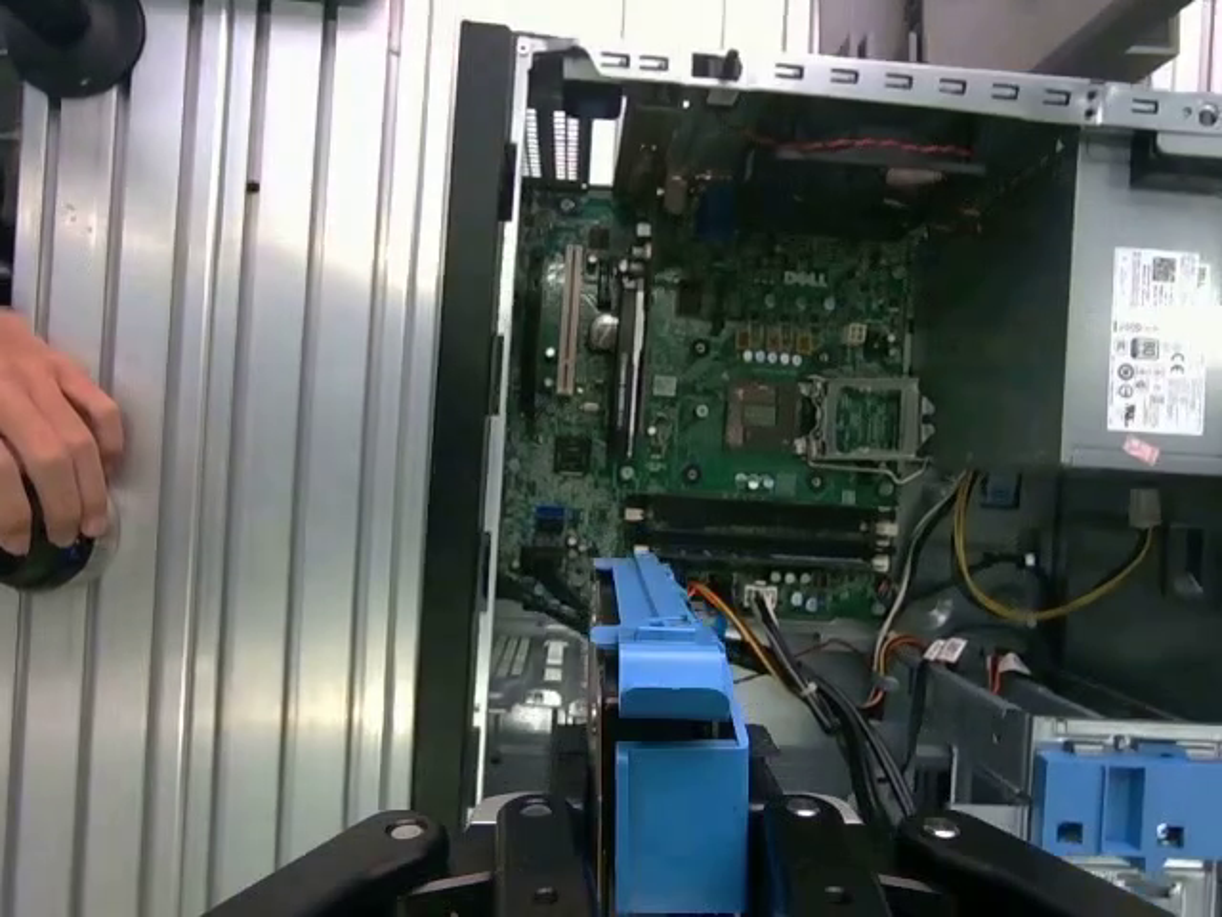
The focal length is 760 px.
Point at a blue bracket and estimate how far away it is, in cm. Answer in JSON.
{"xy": [1142, 807], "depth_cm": 30.2}
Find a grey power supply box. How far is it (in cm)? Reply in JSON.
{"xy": [1066, 352], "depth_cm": 31.7}
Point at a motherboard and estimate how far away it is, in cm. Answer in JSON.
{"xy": [715, 405], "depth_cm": 45.3}
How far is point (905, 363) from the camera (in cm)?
46.0
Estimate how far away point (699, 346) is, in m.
0.452
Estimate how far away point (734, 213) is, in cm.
42.7
